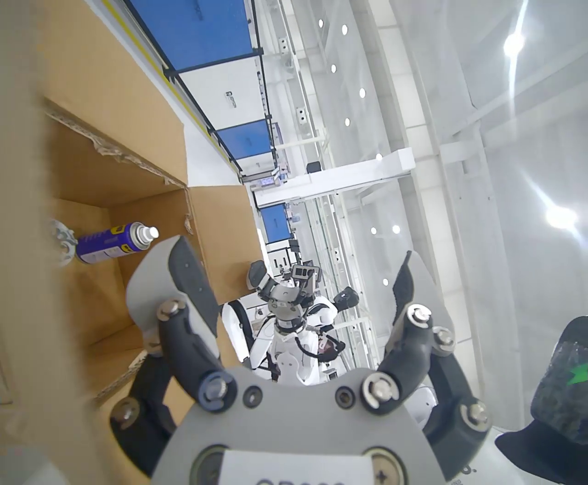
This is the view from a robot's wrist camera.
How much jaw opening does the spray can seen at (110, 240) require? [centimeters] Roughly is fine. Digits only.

4

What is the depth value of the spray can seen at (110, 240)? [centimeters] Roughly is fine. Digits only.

30

